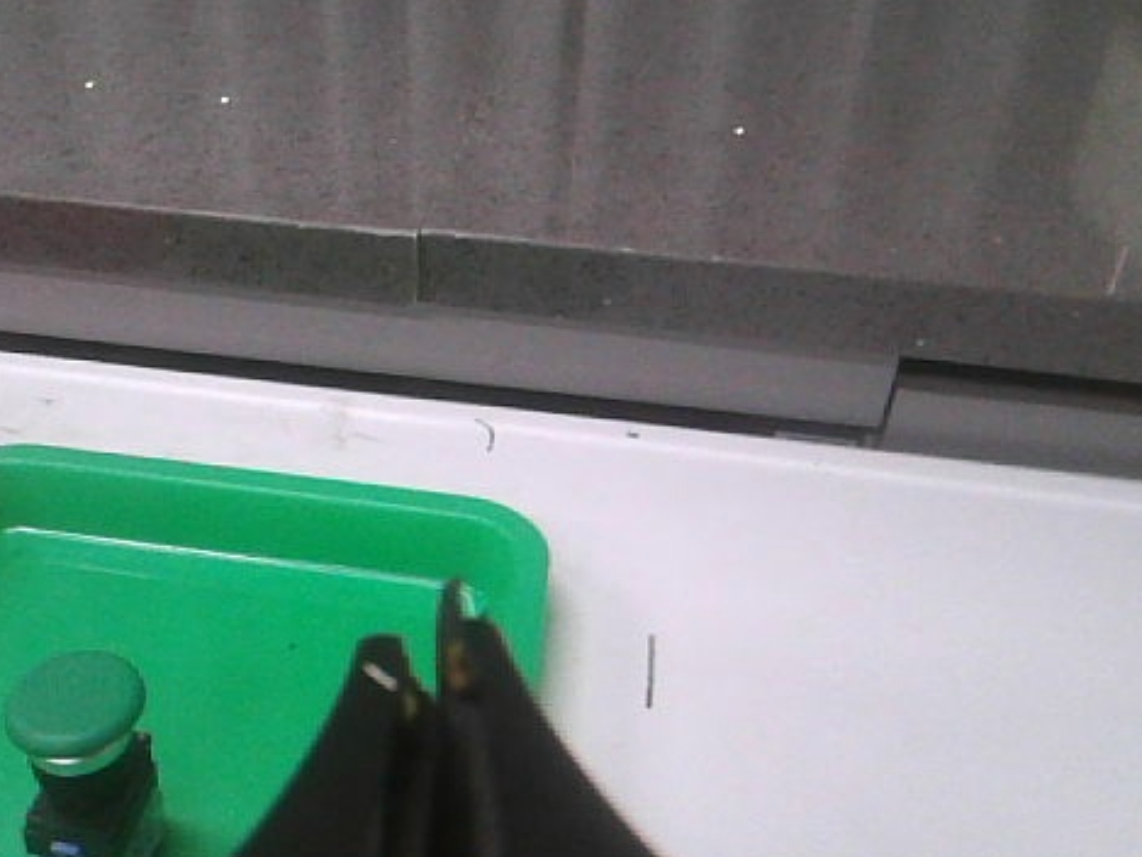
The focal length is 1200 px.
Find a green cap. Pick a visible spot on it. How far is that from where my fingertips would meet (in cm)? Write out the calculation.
Where the fingertips would meet: pixel (440, 724), depth: about 11.7 cm
Green cap: pixel (79, 702), depth: about 33.3 cm
Forward = object depth - fingertip depth = 33.3 - 11.7 = 21.6 cm
Right of the fingertips: about -9.4 cm
Down from the fingertips: about 5.3 cm
Straight-line distance = sqrt(forward^2 + right^2 + down^2) = sqrt(21.6^2 + (-9.4)^2 + 5.3^2) = 24.1 cm
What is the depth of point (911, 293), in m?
0.528
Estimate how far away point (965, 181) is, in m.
0.619
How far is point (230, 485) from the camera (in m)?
0.496
